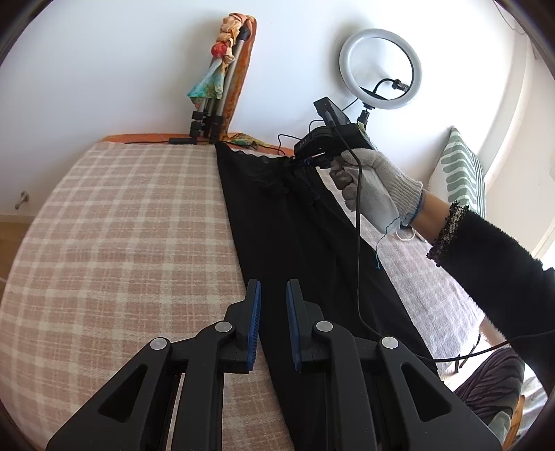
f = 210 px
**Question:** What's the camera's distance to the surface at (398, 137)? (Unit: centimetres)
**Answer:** roughly 64.7 cm

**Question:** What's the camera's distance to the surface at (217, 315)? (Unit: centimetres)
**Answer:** roughly 18.4 cm

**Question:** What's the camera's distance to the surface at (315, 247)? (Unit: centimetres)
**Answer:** roughly 28.4 cm

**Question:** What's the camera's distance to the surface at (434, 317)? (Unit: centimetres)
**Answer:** roughly 25.6 cm

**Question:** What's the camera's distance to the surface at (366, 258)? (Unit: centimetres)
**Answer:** roughly 29.9 cm

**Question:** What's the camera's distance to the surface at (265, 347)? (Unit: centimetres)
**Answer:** roughly 16.5 cm

